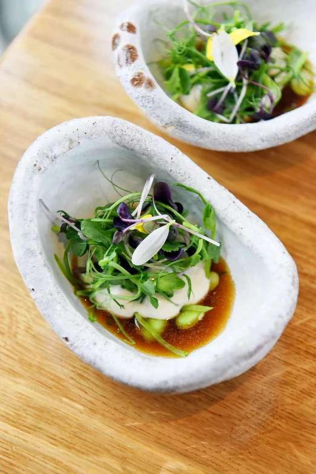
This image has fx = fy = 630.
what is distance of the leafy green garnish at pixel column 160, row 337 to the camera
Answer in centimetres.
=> 32.2
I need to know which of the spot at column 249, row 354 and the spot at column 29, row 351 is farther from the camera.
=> spot at column 29, row 351
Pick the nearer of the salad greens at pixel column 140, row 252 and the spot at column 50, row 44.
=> salad greens at pixel column 140, row 252
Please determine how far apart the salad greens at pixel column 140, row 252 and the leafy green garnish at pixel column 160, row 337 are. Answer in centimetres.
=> 5.0
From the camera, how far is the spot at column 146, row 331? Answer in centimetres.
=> 32.6
